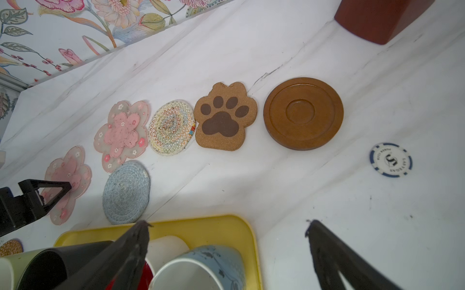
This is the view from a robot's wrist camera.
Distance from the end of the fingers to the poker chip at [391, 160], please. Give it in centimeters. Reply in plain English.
The distance from the fingertips to the poker chip at [391, 160] is 23.0 centimeters.
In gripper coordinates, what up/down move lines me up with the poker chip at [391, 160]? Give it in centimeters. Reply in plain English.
The gripper's vertical error to the poker chip at [391, 160], expressed in its own frame, is 2.6 centimeters down.
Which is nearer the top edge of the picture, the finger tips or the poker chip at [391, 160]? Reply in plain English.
The poker chip at [391, 160] is closer to the top edge than the finger tips.
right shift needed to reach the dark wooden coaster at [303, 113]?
Yes
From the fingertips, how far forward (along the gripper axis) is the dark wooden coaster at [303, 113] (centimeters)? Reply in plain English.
The approach depth from the fingertips to the dark wooden coaster at [303, 113] is about 16.9 centimeters.
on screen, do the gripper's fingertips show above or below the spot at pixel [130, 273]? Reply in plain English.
In the photo, the gripper's fingertips are above the spot at pixel [130, 273].
